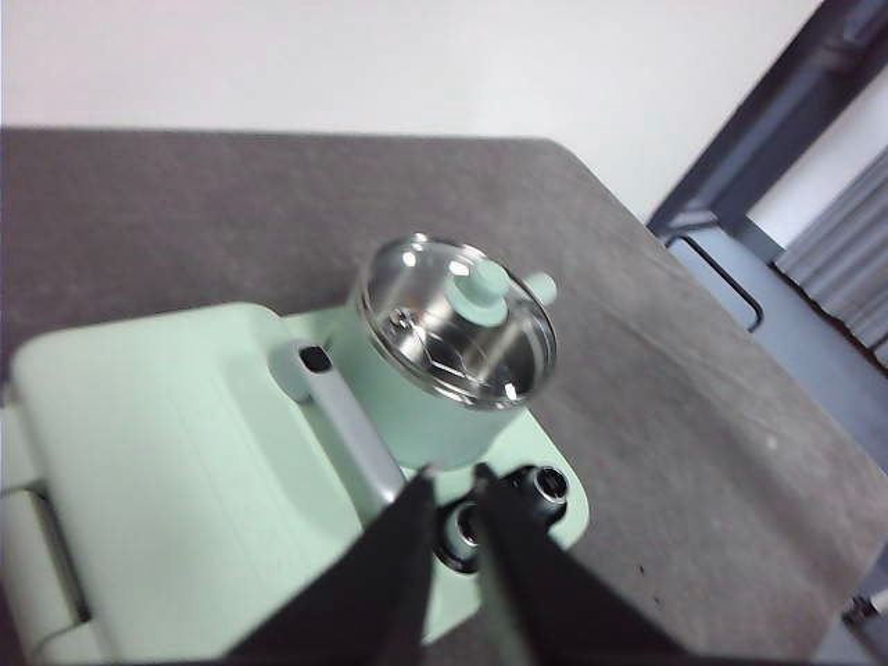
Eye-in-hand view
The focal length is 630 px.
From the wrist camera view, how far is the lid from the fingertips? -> 0.321 meters
